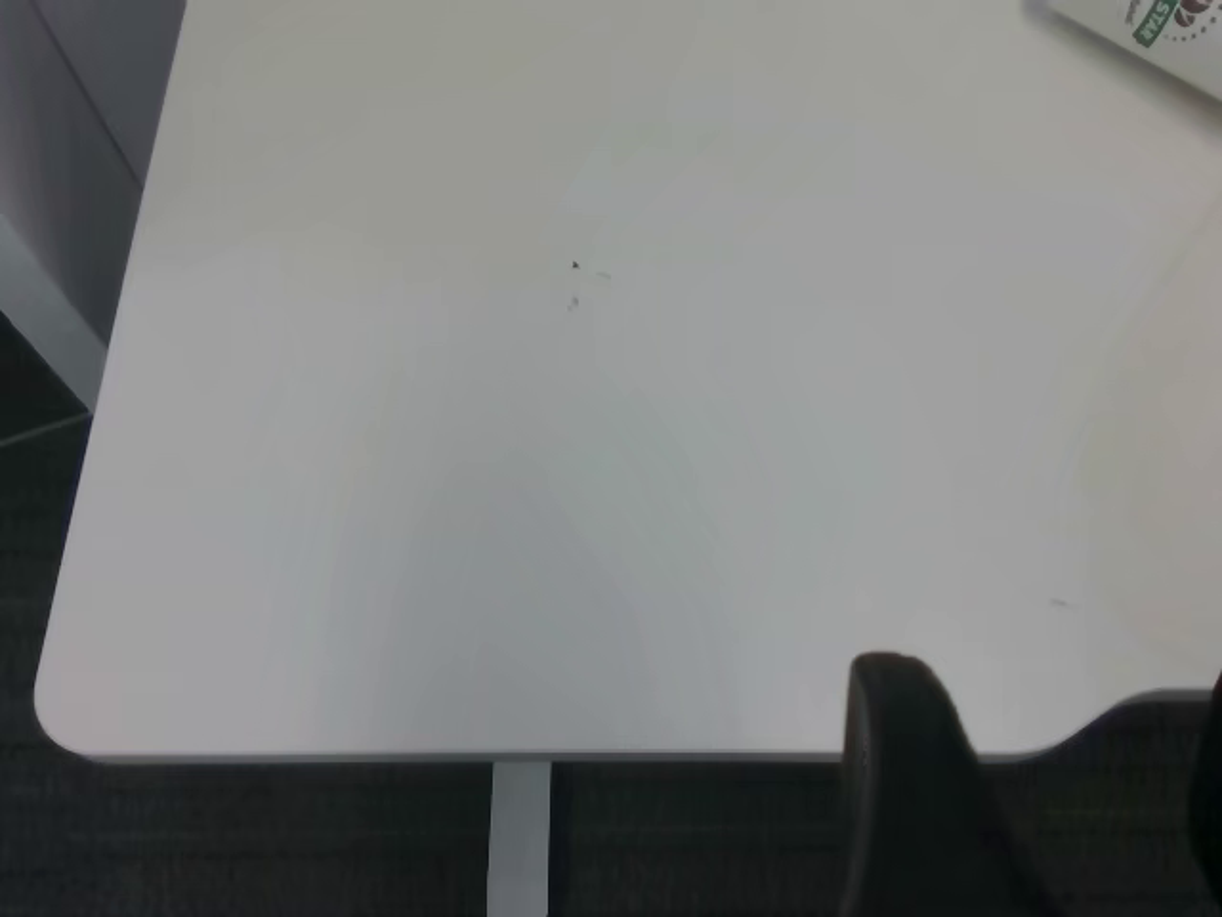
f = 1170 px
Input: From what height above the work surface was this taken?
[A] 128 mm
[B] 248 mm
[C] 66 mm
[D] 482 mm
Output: D
